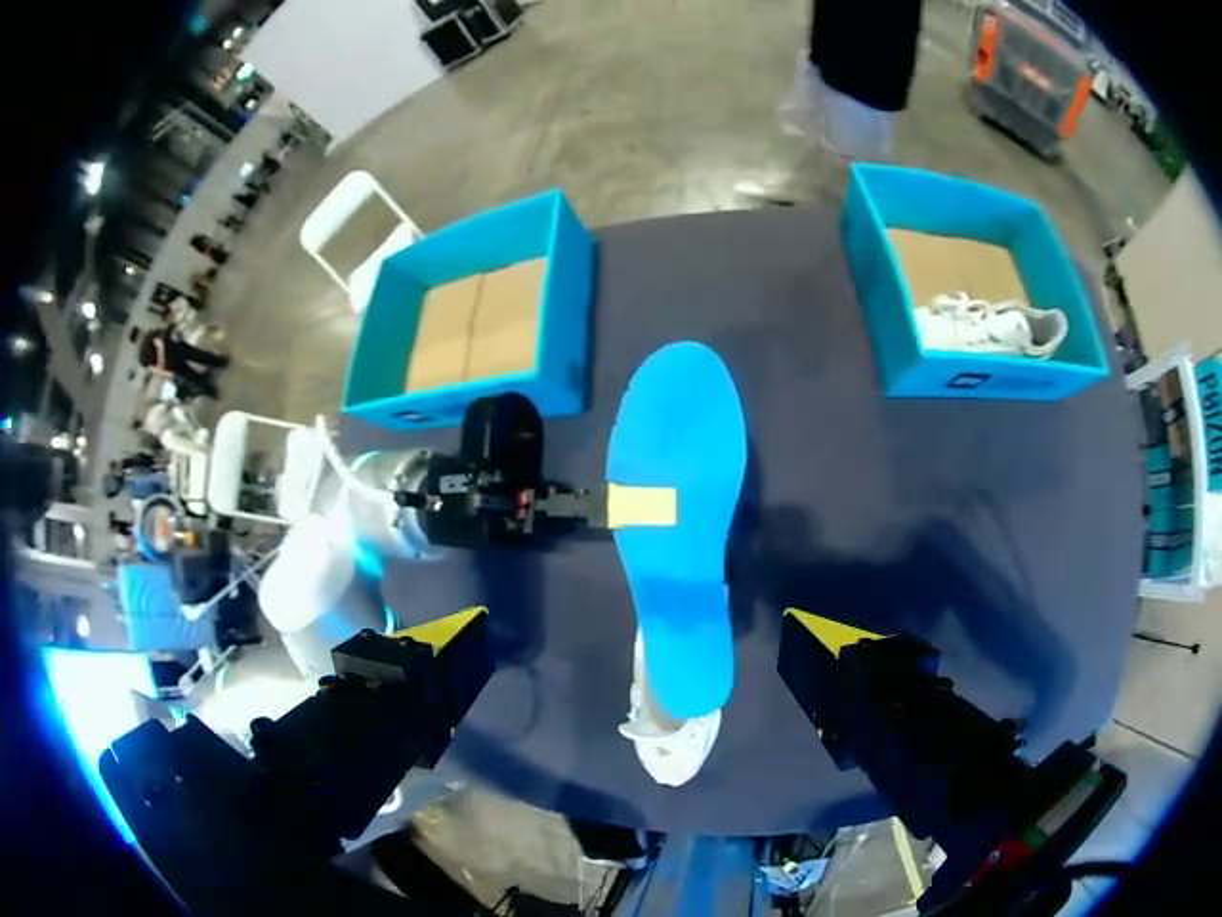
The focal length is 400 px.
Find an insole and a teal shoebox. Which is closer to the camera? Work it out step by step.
Insole: at (680, 428), depth ≈ 25.2 cm
Teal shoebox: at (888, 199), depth ≈ 40.7 cm
Comparison: 25.2 < 40.7
Closer: insole
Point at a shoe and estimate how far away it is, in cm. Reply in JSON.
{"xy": [957, 323], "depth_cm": 36.3}
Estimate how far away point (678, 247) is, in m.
0.552
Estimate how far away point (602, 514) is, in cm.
22.9
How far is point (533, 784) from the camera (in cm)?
48.4
